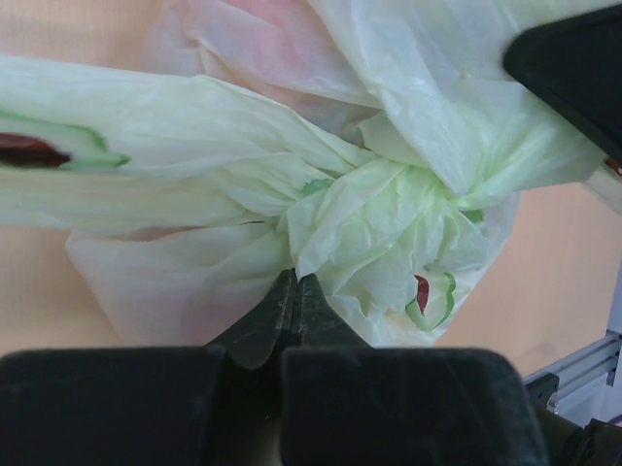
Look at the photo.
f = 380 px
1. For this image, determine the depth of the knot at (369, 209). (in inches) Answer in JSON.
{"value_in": 5.8}
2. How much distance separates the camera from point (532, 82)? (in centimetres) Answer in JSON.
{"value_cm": 12.5}
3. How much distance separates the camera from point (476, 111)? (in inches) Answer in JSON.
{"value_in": 5.4}
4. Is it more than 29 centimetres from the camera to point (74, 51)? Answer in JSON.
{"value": false}
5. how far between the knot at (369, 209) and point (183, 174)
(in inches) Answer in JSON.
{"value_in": 2.8}
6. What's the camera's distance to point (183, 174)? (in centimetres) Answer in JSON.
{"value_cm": 13.8}
